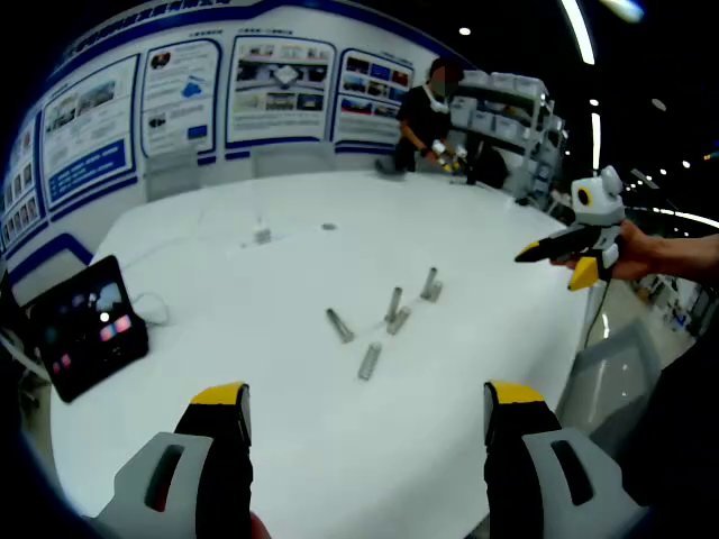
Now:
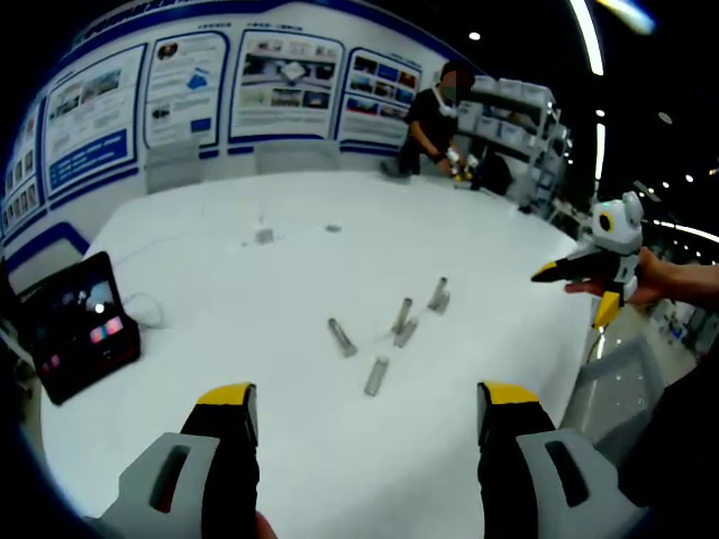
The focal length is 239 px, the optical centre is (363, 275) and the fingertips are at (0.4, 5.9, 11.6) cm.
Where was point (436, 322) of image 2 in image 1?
[430, 311]
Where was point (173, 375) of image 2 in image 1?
[179, 369]
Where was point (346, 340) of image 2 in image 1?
[344, 328]
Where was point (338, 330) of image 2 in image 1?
[336, 319]
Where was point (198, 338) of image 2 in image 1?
[202, 334]
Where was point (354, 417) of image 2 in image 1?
[350, 400]
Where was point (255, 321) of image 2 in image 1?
[256, 316]
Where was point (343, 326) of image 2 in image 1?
[340, 315]
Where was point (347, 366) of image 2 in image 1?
[344, 353]
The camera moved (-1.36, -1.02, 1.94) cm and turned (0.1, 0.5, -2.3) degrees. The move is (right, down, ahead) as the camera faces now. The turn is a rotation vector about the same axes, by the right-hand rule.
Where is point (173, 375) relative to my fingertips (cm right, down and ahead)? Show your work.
Same point in image 1: (179, 369)
Lens distortion: too large to triangulate
Depth by eye: about 19.7 cm
Right of the camera: about -22.4 cm
Down from the camera: about 11.9 cm
From the fingertips = (right, down, depth) - fingertips = (-22.4, 11.9, 19.7) - (0.4, 5.9, 11.6) = (-22.8, 6.0, 8.1) cm
If I closed now, would that point be between the fingertips? no
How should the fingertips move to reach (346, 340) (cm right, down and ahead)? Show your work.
Same point in image 1: (344, 328)
Lens distortion: too large to triangulate
Depth by eye: about 29.1 cm
Right of the camera: about -2.1 cm
Down from the camera: about 8.2 cm
From the fingertips = (right, down, depth) - fingertips = (-2.1, 8.2, 29.1) - (0.4, 5.9, 11.6) = (-2.5, 2.3, 17.5) cm
If I closed now, would that point be between the fingertips? no
